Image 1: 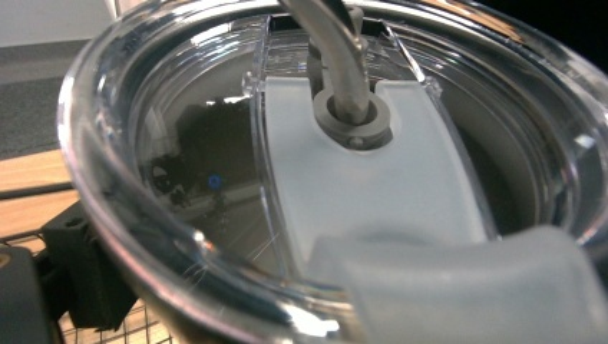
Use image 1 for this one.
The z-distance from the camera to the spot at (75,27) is 1.28 m.
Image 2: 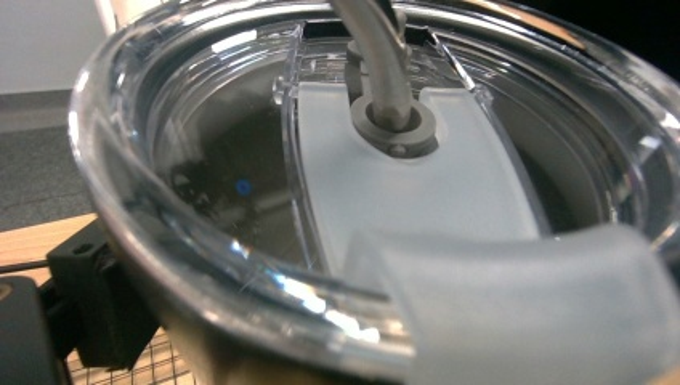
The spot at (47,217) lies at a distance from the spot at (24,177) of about 0.21 m.
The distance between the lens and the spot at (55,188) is 1.10 m.
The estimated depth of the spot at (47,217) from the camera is 1.02 m.
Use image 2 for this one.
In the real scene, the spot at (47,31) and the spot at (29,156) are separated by 0.45 m, point to point.
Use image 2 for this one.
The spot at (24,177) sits 1.11 m from the camera.
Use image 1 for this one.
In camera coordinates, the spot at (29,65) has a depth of 1.25 m.
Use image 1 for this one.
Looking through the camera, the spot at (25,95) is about 1.16 m away.
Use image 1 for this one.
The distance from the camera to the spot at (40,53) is 1.30 m.
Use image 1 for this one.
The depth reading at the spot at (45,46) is 1.33 m.
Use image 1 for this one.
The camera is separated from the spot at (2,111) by 1.10 m.
